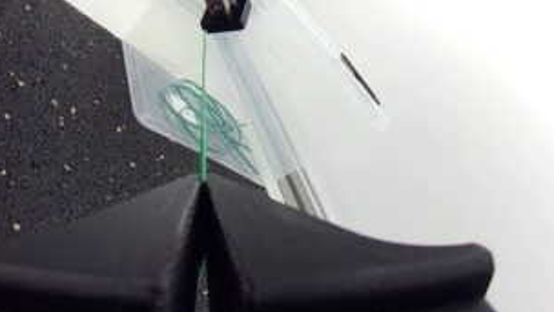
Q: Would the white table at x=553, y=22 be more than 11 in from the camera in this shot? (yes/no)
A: Yes
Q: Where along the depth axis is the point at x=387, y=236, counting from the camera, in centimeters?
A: 57.3 cm
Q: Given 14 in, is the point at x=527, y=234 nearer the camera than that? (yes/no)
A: No
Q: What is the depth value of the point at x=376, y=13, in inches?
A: 28.0 in
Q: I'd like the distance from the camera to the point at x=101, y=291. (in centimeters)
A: 3.6 cm
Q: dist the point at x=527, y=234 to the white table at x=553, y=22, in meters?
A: 0.311 m
